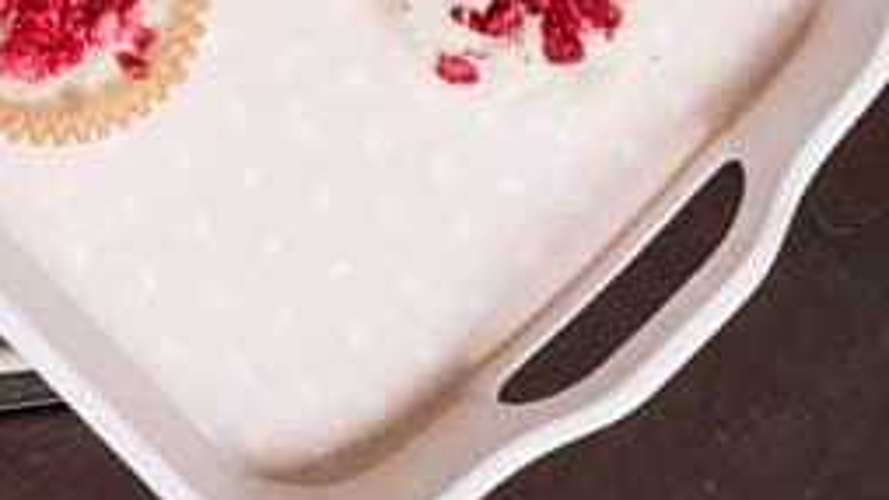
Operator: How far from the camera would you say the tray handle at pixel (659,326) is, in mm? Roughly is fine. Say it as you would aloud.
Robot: Nine hundred one millimetres.
